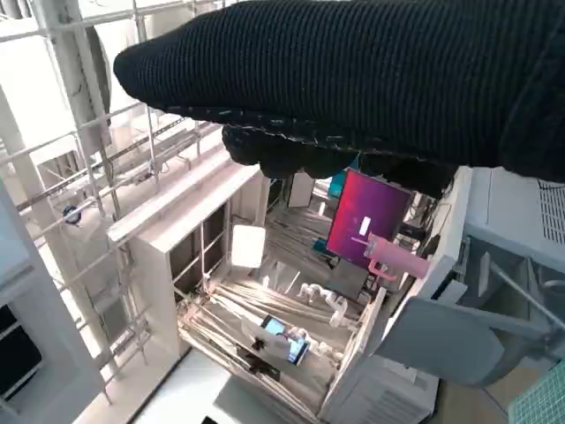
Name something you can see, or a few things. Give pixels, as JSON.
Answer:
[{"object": "glove", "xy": [371, 79]}]

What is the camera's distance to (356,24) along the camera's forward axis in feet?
0.197
